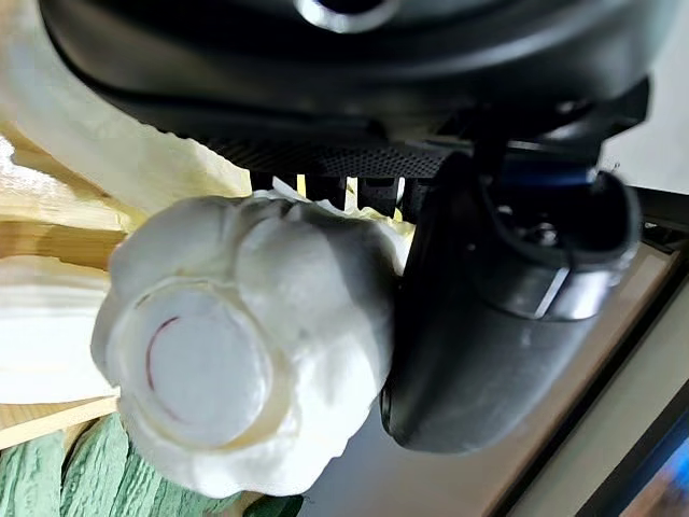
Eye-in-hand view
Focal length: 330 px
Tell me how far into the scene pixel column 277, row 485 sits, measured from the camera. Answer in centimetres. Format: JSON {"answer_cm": 6.7}
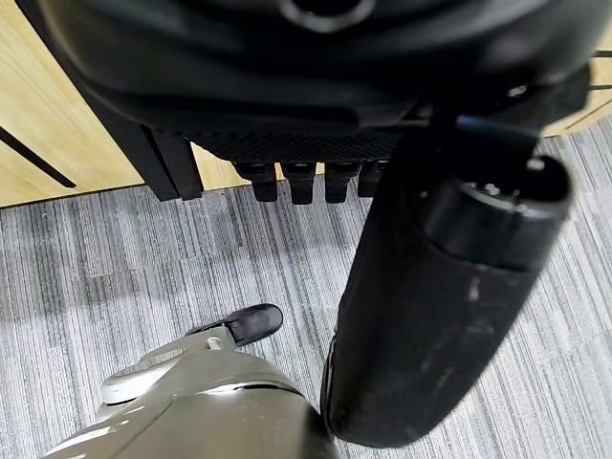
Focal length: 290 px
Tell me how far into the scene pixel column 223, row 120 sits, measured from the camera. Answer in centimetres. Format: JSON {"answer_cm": 6.1}
